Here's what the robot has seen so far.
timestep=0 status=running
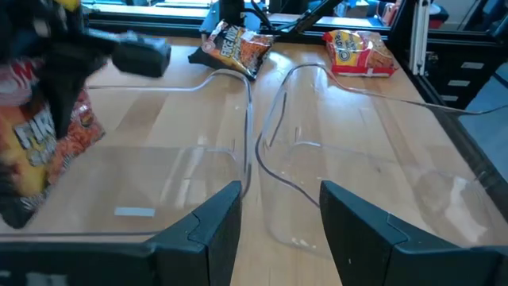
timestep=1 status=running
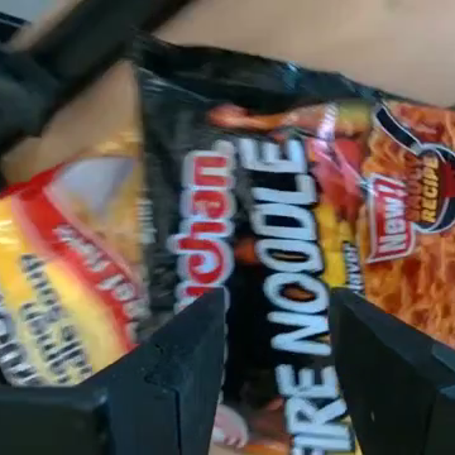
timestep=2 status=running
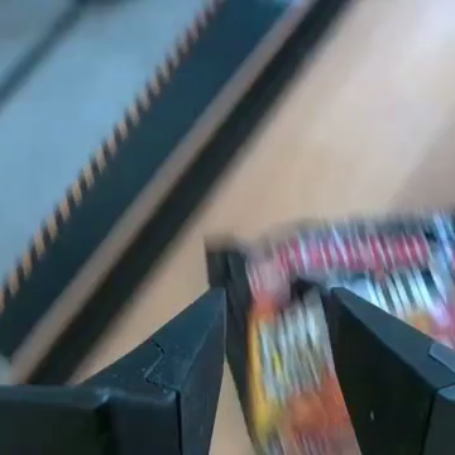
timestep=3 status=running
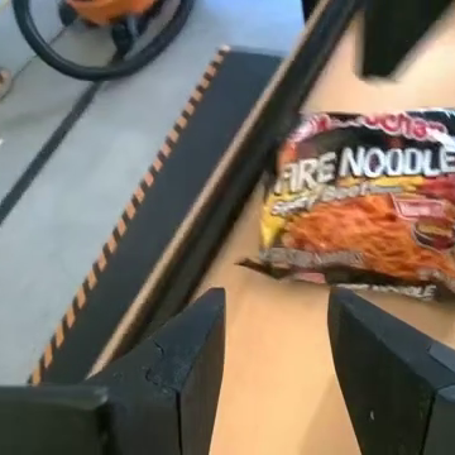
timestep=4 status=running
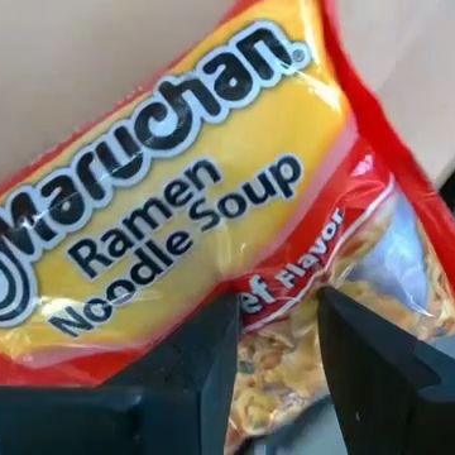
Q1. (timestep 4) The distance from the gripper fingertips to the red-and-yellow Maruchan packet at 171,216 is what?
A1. Estimated at 3.7 centimeters.

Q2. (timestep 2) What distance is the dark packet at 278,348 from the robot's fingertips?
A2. I estimate 8.6 centimeters.

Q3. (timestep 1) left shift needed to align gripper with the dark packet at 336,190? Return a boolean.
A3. false

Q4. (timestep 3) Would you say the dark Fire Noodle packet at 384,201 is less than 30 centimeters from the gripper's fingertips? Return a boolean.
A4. true

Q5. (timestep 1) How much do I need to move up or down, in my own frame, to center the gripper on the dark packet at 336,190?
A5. The dark packet at 336,190 is 2.7 centimeters up.

